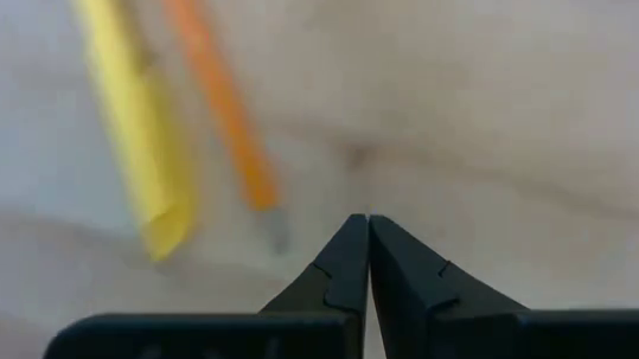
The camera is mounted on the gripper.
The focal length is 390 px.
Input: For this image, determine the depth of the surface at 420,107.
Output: 9.9 centimeters.
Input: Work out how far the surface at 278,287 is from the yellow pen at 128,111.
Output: 6.8 centimeters.
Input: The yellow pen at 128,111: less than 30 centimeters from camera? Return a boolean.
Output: True
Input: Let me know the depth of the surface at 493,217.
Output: 10.2 centimeters.
